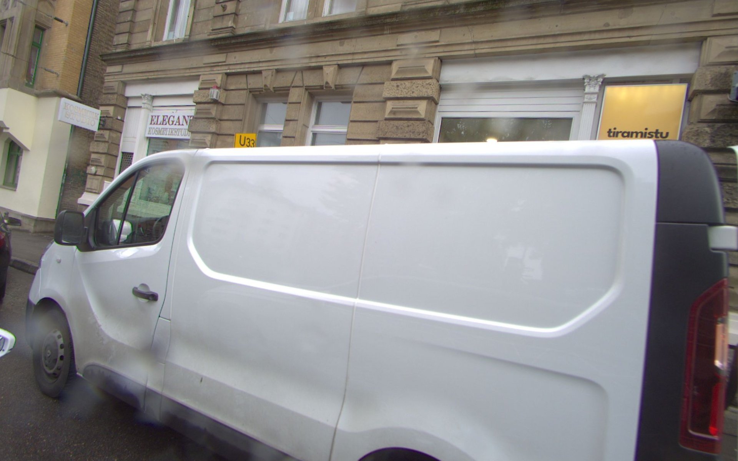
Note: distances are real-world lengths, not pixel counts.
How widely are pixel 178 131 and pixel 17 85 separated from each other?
8.09 m

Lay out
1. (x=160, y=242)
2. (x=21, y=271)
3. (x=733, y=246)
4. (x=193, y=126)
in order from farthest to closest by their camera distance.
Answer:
(x=193, y=126) > (x=21, y=271) > (x=160, y=242) > (x=733, y=246)

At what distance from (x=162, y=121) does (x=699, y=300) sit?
11.7 meters

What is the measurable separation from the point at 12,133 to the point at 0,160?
2.99 meters

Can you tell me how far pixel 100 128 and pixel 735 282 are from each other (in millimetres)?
13810

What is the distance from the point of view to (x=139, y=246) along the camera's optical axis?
233 centimetres

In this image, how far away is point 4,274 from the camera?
5.02 m

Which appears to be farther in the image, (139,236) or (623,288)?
(139,236)

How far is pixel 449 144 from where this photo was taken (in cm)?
138

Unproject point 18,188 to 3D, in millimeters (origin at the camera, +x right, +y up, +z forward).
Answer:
(-12726, 1841, 13694)

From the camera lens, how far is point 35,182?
13054 millimetres

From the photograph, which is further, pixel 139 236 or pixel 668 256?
pixel 139 236

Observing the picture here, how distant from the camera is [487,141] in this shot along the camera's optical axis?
1.35 meters

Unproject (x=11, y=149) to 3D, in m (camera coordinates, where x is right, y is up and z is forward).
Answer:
(-14.20, 3.49, 15.01)

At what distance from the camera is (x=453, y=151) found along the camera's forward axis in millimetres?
1339

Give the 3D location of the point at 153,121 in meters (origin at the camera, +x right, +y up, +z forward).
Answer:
(-5.93, 3.15, 10.38)

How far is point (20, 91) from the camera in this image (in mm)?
13037

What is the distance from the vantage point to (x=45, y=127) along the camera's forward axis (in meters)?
13.1

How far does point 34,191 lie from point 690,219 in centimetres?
1745

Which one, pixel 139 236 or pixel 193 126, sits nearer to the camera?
pixel 139 236

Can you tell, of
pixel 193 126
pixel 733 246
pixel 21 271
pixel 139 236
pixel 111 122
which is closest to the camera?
pixel 733 246

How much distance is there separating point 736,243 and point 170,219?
2498 mm

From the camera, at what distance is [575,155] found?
3.77ft
